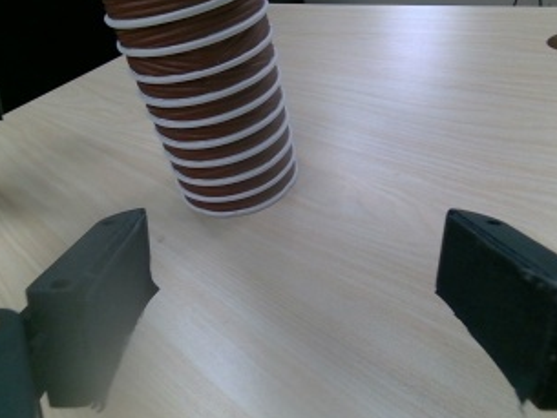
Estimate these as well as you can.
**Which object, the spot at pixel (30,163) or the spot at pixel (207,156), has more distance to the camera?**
the spot at pixel (30,163)

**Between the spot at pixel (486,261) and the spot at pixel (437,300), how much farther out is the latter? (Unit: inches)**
4.3 inches

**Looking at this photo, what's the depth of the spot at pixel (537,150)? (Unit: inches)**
10.2 inches

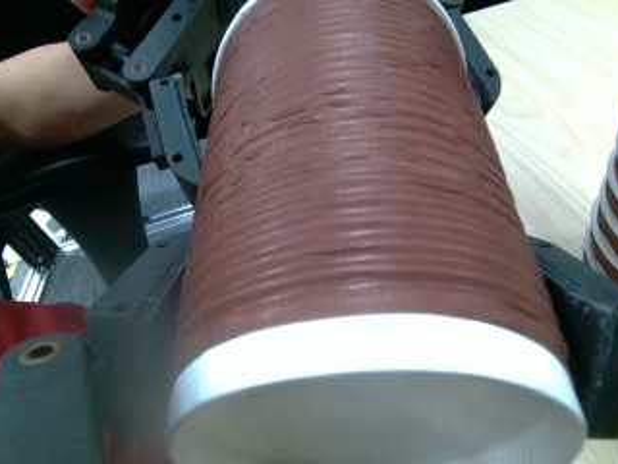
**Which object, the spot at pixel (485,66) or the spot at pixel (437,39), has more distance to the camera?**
the spot at pixel (485,66)

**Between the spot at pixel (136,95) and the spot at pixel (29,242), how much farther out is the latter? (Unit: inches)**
50.2 inches

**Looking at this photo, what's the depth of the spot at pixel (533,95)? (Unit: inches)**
13.5 inches

